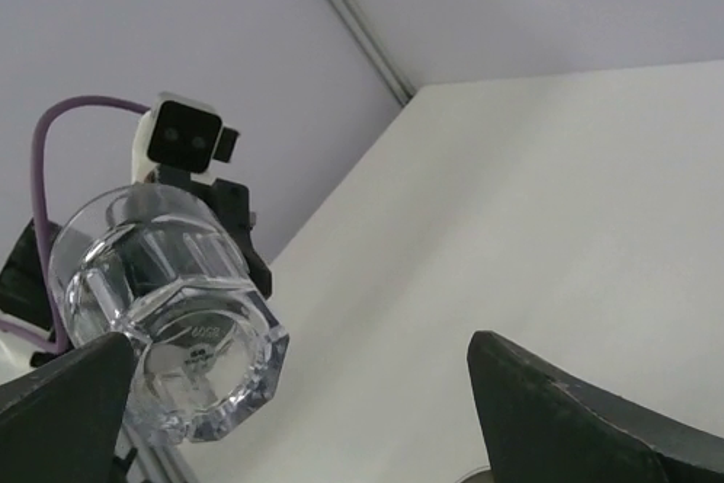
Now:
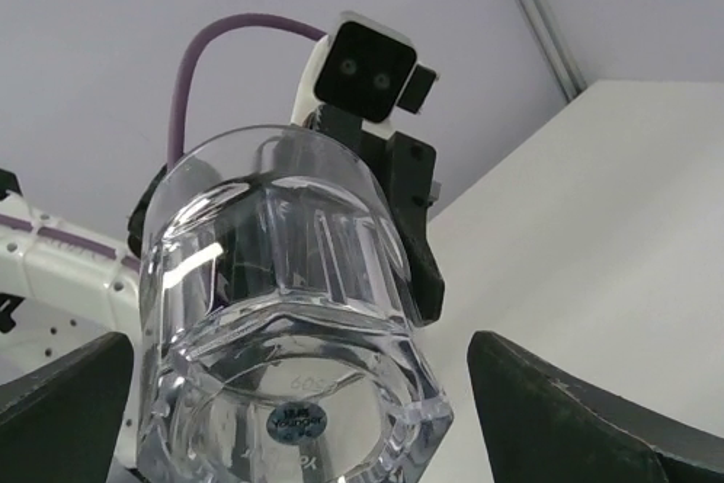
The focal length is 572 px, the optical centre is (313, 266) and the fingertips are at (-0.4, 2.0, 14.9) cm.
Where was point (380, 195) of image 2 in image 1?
[218, 221]
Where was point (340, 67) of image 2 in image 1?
[165, 135]
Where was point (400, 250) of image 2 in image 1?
[239, 254]
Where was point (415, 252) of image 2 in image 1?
[248, 256]
